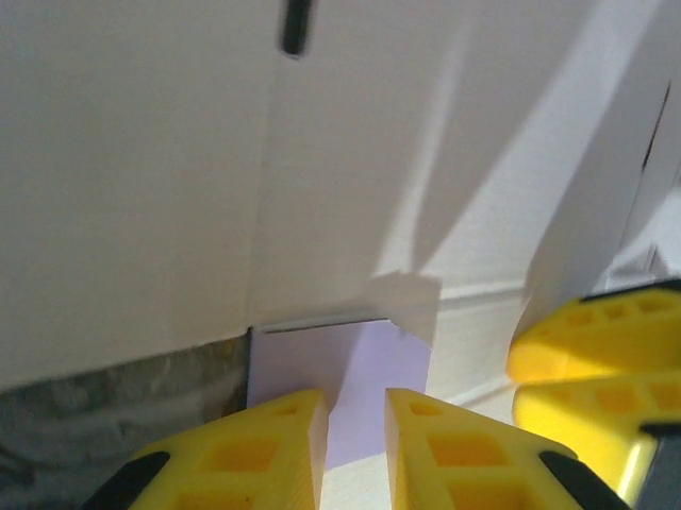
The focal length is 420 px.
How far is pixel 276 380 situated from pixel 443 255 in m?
0.059

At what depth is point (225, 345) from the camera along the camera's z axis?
0.081 metres

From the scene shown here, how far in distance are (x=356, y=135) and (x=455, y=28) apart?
42 millimetres

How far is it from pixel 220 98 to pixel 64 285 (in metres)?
0.039

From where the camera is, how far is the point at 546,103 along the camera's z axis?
139mm

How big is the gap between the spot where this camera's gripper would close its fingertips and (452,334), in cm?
5.0

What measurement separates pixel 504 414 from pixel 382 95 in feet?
0.444

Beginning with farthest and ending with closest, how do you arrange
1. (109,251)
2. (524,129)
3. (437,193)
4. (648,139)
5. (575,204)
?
(648,139) → (575,204) → (524,129) → (437,193) → (109,251)

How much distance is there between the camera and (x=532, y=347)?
151 millimetres

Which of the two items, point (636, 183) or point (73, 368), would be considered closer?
point (73, 368)

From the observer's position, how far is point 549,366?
150 millimetres

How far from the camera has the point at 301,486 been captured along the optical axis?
0.211 ft

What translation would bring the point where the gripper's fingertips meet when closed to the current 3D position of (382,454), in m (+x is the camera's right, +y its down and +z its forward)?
(0.009, 0.022, 0.027)

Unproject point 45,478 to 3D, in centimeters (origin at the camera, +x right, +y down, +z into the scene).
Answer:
(-4.8, 3.5, 6.6)

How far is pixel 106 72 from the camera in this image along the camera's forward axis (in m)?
0.060

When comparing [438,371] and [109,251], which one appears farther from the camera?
[438,371]

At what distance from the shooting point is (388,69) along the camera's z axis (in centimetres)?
9.3

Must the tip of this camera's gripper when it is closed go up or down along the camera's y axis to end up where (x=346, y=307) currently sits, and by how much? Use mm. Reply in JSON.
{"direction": "up", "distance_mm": 23}

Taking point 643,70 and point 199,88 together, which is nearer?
point 199,88

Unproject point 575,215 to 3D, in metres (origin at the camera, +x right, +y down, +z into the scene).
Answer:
(0.094, -0.017, 0.171)

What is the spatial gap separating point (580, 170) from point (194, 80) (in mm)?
153

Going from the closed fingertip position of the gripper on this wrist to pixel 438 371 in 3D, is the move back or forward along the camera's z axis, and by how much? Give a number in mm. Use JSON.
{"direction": "forward", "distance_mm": 36}

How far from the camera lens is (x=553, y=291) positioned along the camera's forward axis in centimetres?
17.2

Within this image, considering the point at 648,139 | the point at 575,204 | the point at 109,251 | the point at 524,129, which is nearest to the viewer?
the point at 109,251

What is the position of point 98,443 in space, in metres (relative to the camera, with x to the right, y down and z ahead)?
(-0.042, 0.032, 0.070)

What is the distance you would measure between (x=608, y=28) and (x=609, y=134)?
4.2 centimetres

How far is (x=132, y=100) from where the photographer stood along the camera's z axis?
6.3 centimetres
